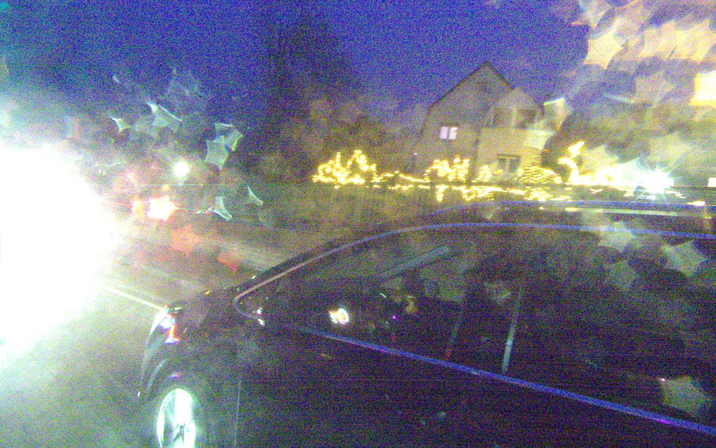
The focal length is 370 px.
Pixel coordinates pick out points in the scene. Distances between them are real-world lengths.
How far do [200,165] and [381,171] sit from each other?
3929cm

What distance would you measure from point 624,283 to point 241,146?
4042 cm

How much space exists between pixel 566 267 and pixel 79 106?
27.5 feet

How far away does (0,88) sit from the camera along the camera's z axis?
234 inches

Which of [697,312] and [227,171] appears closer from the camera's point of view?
[697,312]

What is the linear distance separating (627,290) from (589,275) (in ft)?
0.45

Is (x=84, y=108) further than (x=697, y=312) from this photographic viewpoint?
Yes

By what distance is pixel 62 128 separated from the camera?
26.5 m

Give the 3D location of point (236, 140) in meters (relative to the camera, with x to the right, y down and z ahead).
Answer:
(-12.47, -9.12, 37.40)

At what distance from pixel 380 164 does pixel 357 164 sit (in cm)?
121

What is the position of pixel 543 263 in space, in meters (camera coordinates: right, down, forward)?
(0.65, 0.10, 1.30)

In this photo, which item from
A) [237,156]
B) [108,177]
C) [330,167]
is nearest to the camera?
[330,167]

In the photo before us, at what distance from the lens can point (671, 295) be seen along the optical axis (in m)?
1.10

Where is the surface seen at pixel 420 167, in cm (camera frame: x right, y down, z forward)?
(415, -437, 2518)

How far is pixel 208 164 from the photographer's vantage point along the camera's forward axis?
50.8 metres

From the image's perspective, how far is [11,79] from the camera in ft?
20.0

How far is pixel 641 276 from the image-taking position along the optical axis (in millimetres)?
1174

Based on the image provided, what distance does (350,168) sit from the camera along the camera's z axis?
1821 centimetres

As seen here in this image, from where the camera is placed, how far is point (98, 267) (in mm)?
8497

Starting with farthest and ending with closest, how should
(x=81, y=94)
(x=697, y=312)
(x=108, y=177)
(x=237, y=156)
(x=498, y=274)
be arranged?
(x=108, y=177)
(x=237, y=156)
(x=81, y=94)
(x=498, y=274)
(x=697, y=312)

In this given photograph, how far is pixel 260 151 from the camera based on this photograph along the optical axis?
1393 inches

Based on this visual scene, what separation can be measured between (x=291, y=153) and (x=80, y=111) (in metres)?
27.3

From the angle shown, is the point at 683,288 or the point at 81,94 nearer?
the point at 683,288
